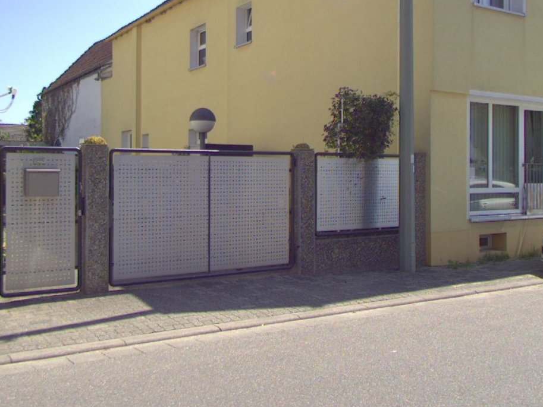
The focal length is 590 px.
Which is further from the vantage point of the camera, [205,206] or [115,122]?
[115,122]

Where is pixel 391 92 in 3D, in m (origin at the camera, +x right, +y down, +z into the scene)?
(2.11, -1.89, 10.56)

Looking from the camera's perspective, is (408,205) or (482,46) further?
(482,46)

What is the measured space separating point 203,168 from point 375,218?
3542mm

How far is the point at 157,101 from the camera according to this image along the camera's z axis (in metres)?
19.0

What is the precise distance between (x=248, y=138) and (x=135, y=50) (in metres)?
7.95

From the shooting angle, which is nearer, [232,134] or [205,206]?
[205,206]

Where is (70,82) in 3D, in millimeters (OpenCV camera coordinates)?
(-9620, -5543, 26927)

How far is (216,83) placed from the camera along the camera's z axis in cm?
1590

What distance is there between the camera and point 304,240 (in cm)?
877

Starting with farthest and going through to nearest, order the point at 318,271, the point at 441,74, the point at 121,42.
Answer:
the point at 121,42 → the point at 441,74 → the point at 318,271

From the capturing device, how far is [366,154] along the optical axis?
30.8 ft

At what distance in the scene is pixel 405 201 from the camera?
9447 millimetres

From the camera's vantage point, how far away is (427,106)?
33.2 feet

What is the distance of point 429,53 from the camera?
10.0m

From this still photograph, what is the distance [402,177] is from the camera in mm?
9456

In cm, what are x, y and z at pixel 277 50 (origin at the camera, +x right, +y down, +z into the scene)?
(11, -341, 1340)

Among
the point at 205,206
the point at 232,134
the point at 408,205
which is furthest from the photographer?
the point at 232,134

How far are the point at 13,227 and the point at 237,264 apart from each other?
3100mm

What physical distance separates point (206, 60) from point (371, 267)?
9.15 metres

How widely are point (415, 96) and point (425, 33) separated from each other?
1.03 metres

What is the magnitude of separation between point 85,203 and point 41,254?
0.75m

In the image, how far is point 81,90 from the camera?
25.6 meters
